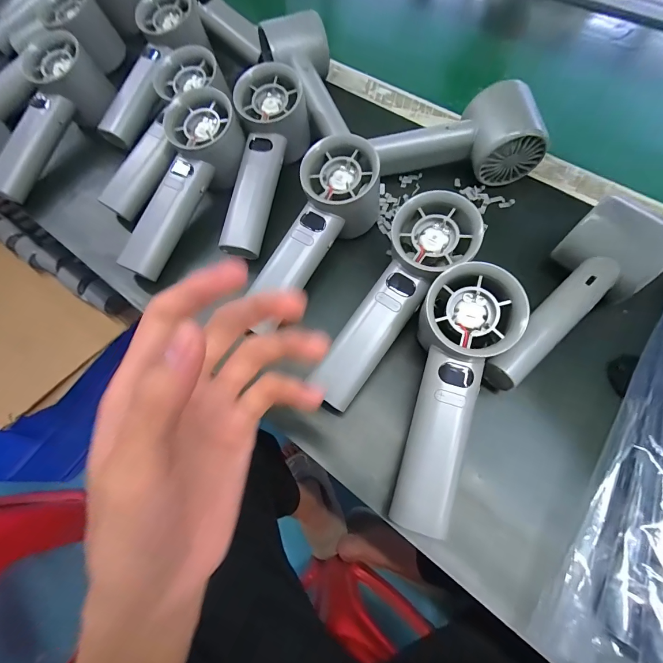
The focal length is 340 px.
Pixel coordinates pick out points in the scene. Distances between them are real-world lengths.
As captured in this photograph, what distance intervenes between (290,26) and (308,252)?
9.53 inches

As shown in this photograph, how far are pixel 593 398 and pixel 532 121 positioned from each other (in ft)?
0.700

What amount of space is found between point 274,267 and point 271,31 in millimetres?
243

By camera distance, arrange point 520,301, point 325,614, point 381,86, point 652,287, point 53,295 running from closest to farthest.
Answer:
point 520,301
point 652,287
point 381,86
point 325,614
point 53,295

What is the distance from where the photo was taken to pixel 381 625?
0.549 meters

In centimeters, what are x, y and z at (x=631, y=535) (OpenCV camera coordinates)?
(17.0, 11.6, 19.2)

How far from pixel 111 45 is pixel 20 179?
19.9 centimetres

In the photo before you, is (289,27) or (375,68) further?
(375,68)

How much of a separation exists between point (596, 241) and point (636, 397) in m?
0.105

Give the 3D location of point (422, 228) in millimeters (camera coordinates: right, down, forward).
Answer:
(63, -71, 232)

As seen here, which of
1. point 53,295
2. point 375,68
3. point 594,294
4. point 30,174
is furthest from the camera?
point 53,295

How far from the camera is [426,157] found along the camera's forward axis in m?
0.287

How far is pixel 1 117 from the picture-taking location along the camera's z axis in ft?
1.246

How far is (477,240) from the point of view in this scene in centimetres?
21.7

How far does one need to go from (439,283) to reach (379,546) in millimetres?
642

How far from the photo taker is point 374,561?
65.9cm

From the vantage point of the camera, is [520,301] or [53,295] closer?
[520,301]

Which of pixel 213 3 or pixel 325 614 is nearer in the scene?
pixel 213 3

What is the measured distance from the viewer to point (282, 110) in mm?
282

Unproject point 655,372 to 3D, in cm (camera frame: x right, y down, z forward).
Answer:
(21.0, 2.7, 21.8)

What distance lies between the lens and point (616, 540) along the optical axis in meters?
0.194

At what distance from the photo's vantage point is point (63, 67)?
12.64 inches

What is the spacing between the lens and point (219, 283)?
145 mm
